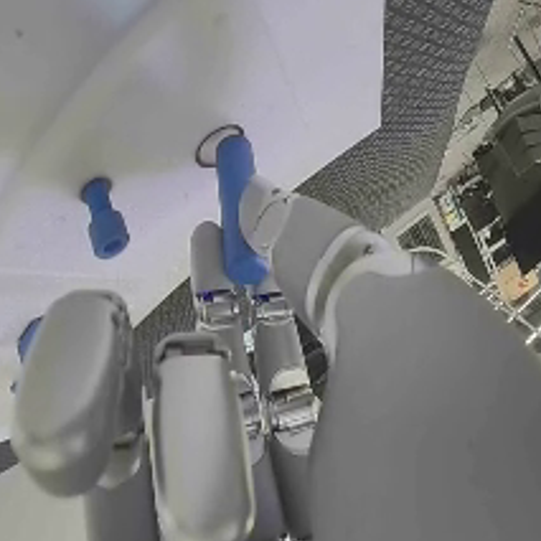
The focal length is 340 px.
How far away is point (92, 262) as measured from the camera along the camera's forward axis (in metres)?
0.15

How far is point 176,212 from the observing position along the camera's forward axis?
161 millimetres

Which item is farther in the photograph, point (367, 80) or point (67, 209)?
point (367, 80)

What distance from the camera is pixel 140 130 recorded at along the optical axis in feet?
0.35

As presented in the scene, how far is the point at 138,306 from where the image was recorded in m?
0.23

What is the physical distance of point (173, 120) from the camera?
113 millimetres

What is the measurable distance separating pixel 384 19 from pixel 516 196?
3.20m

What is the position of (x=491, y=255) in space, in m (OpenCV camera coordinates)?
(2.262, -0.187, 3.055)

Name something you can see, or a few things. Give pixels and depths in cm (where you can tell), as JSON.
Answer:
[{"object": "short blue stud", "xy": [102, 217], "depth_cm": 10.6}, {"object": "slim blue peg", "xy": [229, 207]}]

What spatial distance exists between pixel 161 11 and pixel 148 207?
0.247ft

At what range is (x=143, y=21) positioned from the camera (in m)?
0.08

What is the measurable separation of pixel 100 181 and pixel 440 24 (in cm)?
16.3

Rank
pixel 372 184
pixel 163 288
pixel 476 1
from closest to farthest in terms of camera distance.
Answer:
pixel 476 1 < pixel 163 288 < pixel 372 184

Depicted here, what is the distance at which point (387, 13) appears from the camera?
0.13 m

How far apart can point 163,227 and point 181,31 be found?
0.295 feet

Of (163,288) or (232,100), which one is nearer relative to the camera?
(232,100)

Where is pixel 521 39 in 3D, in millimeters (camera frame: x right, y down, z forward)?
(1715, -1455, 1865)

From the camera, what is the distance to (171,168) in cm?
13.3
